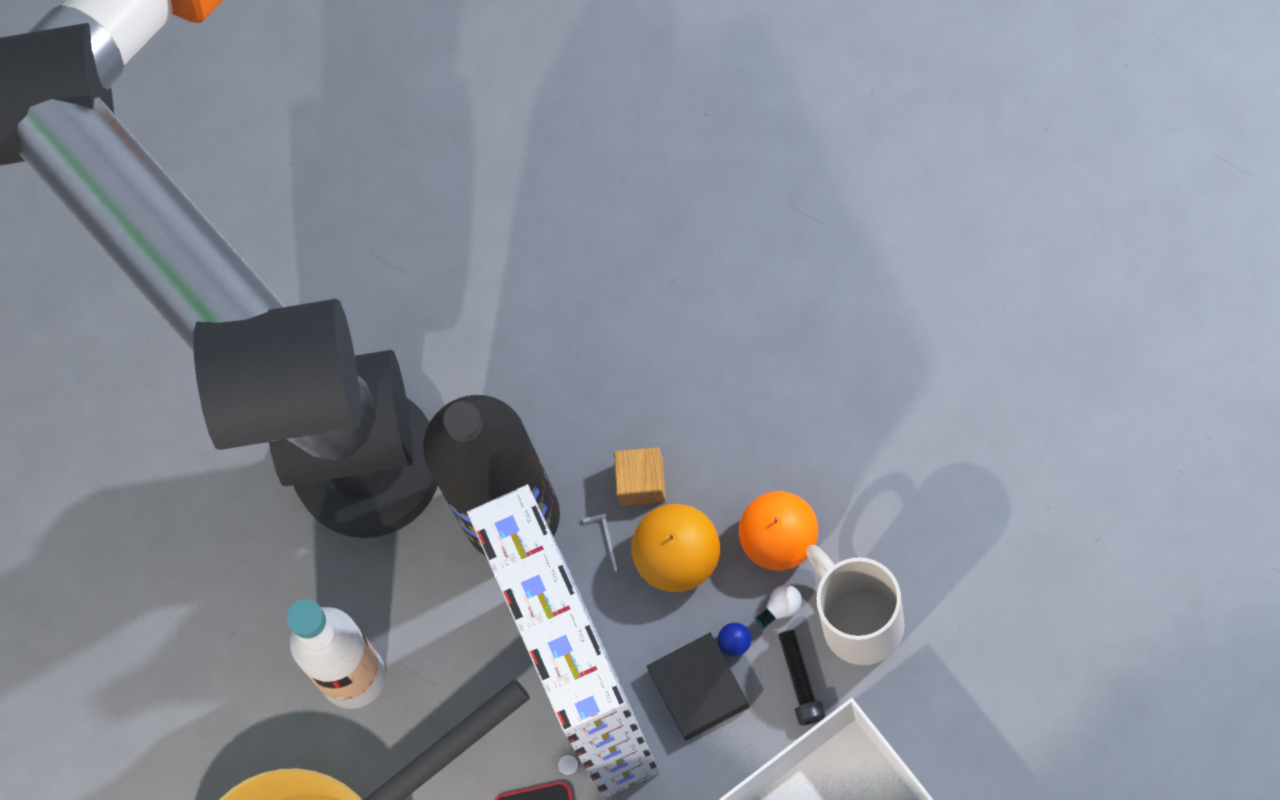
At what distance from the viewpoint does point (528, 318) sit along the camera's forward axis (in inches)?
135.00

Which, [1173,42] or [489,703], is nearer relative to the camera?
[489,703]

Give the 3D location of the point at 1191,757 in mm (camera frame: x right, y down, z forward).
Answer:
(477, 309, 3256)

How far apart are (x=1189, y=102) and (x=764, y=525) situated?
0.563 metres

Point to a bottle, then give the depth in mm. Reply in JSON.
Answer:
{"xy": [335, 654], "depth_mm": 3191}

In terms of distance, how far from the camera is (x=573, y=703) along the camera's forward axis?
3.018 metres

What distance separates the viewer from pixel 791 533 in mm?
3284

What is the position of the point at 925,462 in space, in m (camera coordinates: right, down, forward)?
(0.254, 0.056, 3.354)

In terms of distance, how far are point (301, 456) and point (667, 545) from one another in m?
0.330

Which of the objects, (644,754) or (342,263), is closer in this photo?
(644,754)

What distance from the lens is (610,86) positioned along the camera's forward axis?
3485mm

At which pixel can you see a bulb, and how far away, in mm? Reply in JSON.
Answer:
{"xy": [780, 605], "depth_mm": 3304}

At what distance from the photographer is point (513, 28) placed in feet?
11.520

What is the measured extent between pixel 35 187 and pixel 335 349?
2.360ft

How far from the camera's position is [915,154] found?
3.437m

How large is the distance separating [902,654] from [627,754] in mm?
283

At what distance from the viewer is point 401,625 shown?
11.020 feet

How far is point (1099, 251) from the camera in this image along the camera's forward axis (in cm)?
339.4
